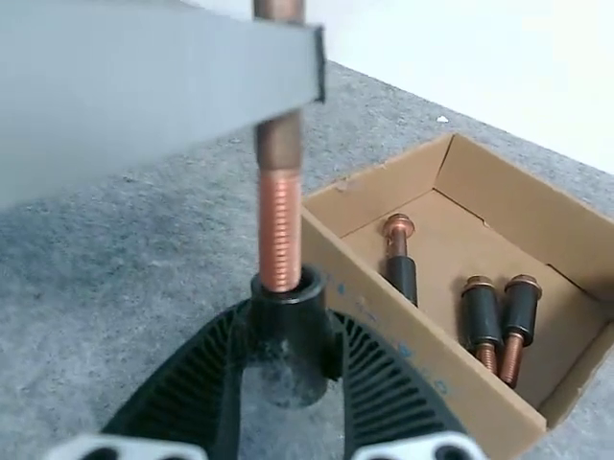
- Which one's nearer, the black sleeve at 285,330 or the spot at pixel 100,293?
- The black sleeve at 285,330.
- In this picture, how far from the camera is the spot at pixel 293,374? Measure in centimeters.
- 10.7 centimeters.
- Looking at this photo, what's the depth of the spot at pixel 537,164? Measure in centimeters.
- 39.2 centimeters.
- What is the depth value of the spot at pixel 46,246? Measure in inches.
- 10.0 inches.
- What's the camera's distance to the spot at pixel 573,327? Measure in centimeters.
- 25.7 centimeters.
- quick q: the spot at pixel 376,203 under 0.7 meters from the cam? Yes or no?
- Yes.
